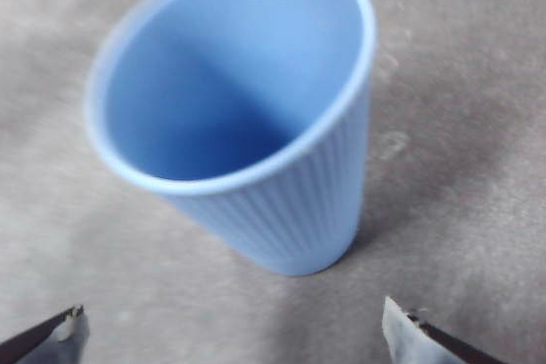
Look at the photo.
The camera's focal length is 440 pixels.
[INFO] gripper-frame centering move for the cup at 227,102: left 4 millimeters, then up 56 millimeters
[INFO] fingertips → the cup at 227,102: 93 millimeters
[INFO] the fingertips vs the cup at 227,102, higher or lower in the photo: lower
